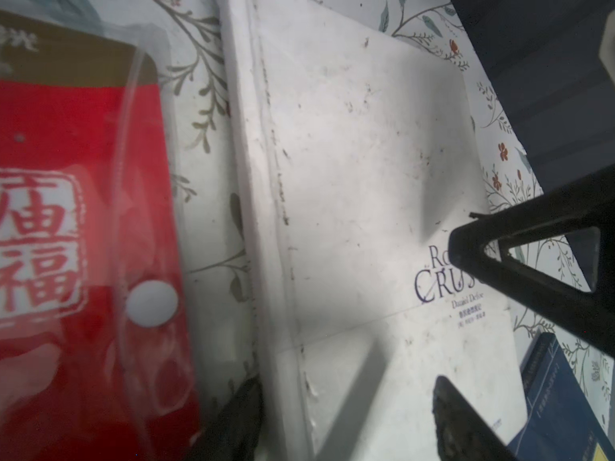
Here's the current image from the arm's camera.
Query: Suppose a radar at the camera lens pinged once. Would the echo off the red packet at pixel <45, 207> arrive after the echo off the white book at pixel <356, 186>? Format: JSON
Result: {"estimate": "no"}
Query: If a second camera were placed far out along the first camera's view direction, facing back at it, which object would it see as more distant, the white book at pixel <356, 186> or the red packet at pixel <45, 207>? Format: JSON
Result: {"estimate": "the red packet"}
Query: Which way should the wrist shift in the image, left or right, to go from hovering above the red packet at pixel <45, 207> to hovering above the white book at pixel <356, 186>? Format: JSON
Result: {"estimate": "right"}
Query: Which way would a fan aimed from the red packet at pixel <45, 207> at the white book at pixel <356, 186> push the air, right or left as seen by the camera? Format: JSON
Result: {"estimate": "right"}
